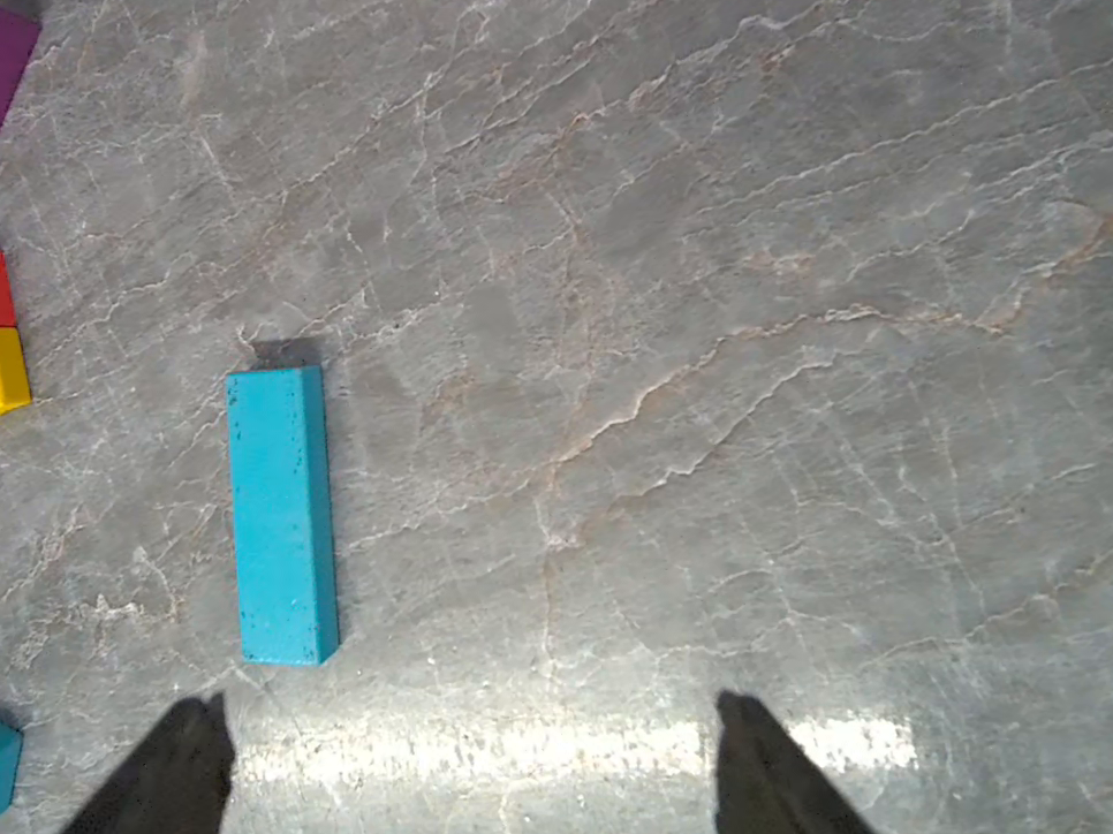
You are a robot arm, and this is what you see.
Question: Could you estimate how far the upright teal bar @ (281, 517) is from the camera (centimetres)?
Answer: about 25.4 centimetres

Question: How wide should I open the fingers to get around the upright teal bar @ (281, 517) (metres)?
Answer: about 0.034 metres

